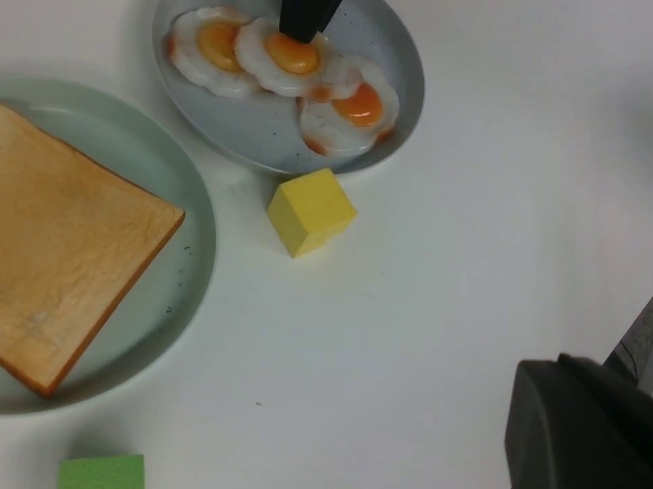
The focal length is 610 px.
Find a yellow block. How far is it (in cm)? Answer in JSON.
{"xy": [311, 211], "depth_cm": 34.4}
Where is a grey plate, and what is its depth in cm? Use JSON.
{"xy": [248, 126], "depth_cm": 39.2}
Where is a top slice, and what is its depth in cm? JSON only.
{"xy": [22, 235], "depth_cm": 30.7}
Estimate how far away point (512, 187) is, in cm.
44.2
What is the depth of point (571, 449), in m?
0.089
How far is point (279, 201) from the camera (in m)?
0.353
